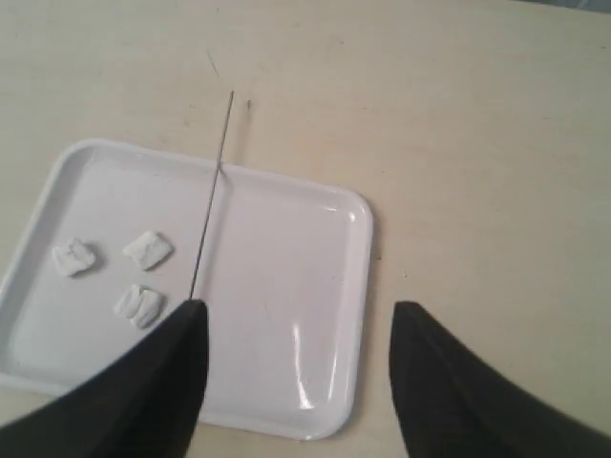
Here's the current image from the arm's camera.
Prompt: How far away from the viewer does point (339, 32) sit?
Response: Approximately 49.9 centimeters

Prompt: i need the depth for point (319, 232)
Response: Approximately 40.0 centimeters

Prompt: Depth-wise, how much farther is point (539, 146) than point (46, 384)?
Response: Approximately 14.6 centimeters

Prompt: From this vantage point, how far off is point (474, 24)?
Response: Approximately 52.9 centimeters

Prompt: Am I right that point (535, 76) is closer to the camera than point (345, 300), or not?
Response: No

